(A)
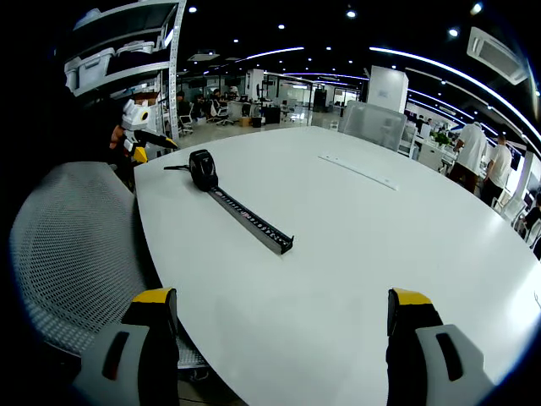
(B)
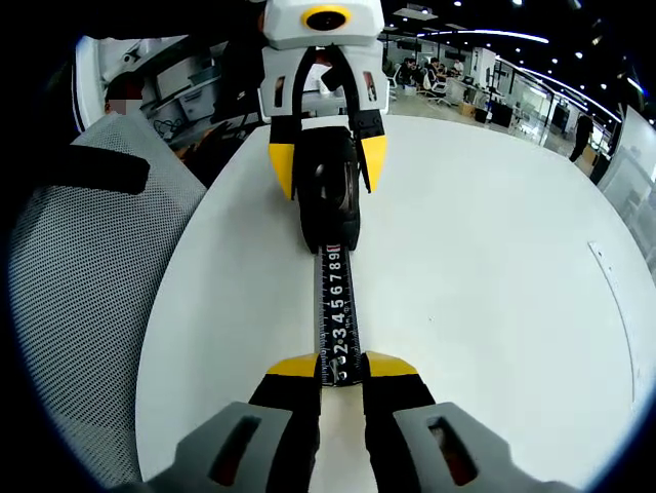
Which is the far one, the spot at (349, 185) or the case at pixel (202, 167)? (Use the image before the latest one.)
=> spot at (349, 185)
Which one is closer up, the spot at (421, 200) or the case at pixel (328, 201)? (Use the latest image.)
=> case at pixel (328, 201)
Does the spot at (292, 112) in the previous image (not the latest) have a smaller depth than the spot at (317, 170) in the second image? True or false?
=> False
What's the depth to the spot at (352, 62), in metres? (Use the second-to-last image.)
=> 4.03
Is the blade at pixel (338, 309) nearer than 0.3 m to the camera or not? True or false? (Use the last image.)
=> True
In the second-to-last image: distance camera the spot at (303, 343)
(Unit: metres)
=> 0.16
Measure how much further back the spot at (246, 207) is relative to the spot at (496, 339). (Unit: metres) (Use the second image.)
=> 0.11
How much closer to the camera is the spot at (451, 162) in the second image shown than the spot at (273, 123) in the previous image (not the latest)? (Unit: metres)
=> 4.36
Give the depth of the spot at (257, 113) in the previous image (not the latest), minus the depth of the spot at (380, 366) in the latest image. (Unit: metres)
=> 4.41
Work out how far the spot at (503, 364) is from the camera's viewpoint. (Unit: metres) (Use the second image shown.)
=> 0.11
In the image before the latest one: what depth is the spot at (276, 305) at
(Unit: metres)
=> 0.20
